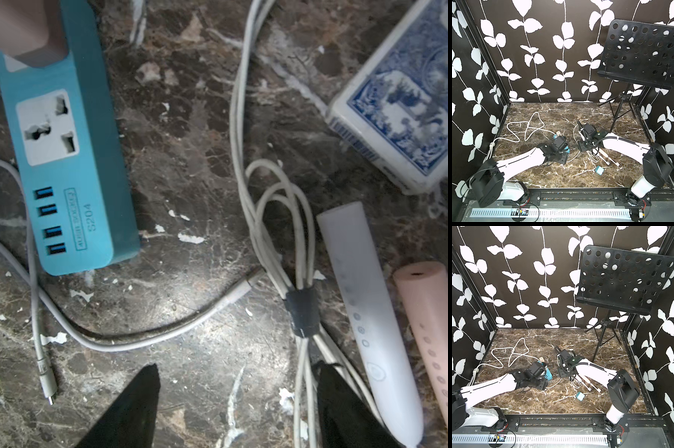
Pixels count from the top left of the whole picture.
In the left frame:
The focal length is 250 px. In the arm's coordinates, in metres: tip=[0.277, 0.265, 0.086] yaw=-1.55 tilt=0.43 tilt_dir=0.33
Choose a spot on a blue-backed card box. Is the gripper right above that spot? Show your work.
Blue-backed card box: pixel (444, 89)
Spot straight below the gripper: (252, 307)
Gap right in the image ≈ 0.096 m
Gap up in the image ≈ 0.116 m
Image right, in the arm's axes = (cos(yaw), sin(yaw)) = (cos(-1.55), sin(-1.55)) = (0.021, -1.000)
Image up, in the arm's axes = (-sin(yaw), cos(yaw)) = (1.000, 0.021)
Move = gap right × image right + gap up × image up = 0.096 × (0.021, -1.000) + 0.116 × (1.000, 0.021) = (0.118, -0.094) m
Target = tip + move = (0.277, 0.265) + (0.118, -0.094) = (0.395, 0.171) m
Distance to move = √(0.118² + (-0.094)²) = 0.151 m
Lined up (within 0.02 m)? 0.151 ≥ 0.02, so no
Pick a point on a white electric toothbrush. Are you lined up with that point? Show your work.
White electric toothbrush: pixel (361, 299)
Spot straight below the gripper: (252, 307)
Gap right in the image ≈ 0.061 m
Gap up in the image ≈ 0.015 m
Image right, in the arm's axes = (cos(yaw), sin(yaw)) = (cos(-1.55), sin(-1.55)) = (0.021, -1.000)
Image up, in the arm's axes = (-sin(yaw), cos(yaw)) = (1.000, 0.021)
Move = gap right × image right + gap up × image up = 0.061 × (0.021, -1.000) + 0.015 × (1.000, 0.021) = (0.016, -0.061) m
Target = tip + move = (0.277, 0.265) + (0.016, -0.061) = (0.293, 0.204) m
Distance to move = √(0.016² + (-0.061)²) = 0.063 m
Lined up (within 0.02 m)? 0.063 ≥ 0.02, so no
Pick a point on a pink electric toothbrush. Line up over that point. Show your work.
Pink electric toothbrush: pixel (436, 353)
Spot straight below the gripper: (252, 307)
Gap right in the image ≈ 0.102 m
Gap up in the image ≈ -0.012 m
Image right, in the arm's axes = (cos(yaw), sin(yaw)) = (cos(-1.55), sin(-1.55)) = (0.021, -1.000)
Image up, in the arm's axes = (-sin(yaw), cos(yaw)) = (1.000, 0.021)
Move = gap right × image right + gap up × image up = 0.102 × (0.021, -1.000) + (-0.012) × (1.000, 0.021) = (-0.010, -0.102) m
Target = tip + move = (0.277, 0.265) + (-0.010, -0.102) = (0.267, 0.163) m
Distance to move = √((-0.010)² + (-0.102)²) = 0.102 m
Lined up before moving (within 0.02 m)? 0.102 ≥ 0.02, so no
